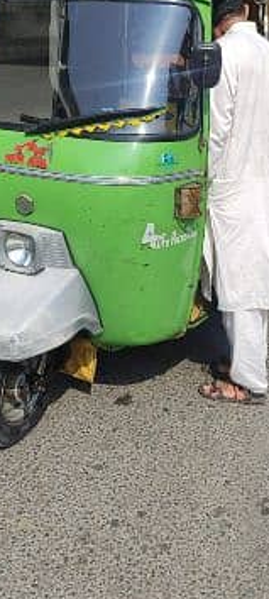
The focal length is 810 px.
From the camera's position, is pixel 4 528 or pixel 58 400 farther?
pixel 58 400

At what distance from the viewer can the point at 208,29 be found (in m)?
3.40

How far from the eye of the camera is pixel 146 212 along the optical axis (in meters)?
3.24

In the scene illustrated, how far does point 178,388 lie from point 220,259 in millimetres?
775

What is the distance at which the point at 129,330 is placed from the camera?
3515 millimetres

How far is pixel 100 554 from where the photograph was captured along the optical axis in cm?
289

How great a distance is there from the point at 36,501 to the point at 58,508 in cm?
9

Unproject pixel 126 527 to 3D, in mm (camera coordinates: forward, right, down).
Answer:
(3037, -31, 828)

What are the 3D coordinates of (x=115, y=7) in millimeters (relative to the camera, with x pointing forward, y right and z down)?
(3282, -78, -1216)

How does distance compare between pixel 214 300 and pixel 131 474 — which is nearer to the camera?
pixel 131 474

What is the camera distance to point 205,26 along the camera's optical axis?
3.37 meters

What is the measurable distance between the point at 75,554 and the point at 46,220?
1.30 m

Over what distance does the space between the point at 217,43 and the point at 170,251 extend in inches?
34.9

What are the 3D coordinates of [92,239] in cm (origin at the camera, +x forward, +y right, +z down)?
(329, -17, -25)

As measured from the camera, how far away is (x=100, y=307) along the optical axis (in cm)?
346

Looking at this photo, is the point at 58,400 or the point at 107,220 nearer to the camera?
the point at 107,220

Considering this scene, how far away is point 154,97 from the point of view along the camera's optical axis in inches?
128

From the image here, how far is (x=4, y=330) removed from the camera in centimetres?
308

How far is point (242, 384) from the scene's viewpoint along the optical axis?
3888mm

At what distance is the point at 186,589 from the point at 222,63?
2025 mm

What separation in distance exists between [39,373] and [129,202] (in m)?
0.92
